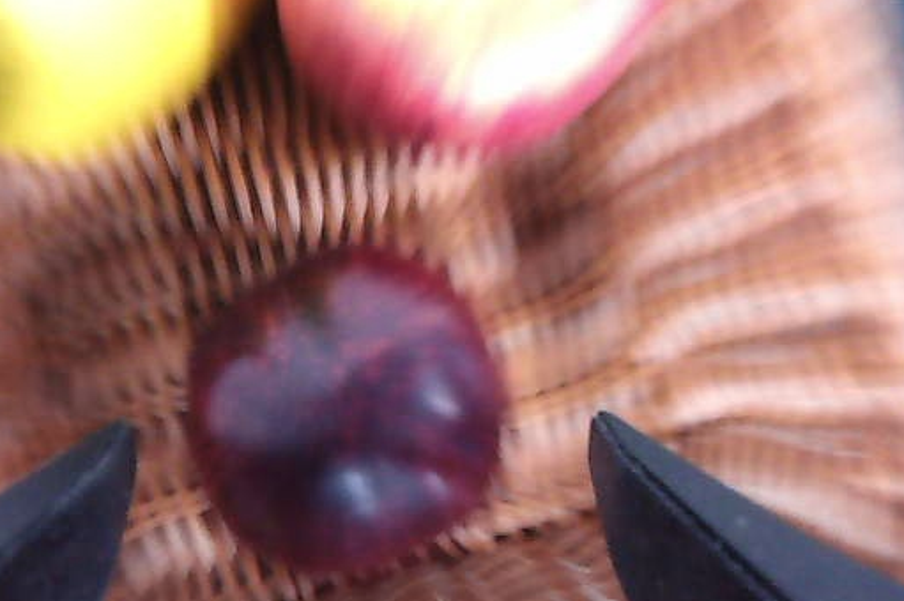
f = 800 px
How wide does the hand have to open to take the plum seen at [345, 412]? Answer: 5.7 cm
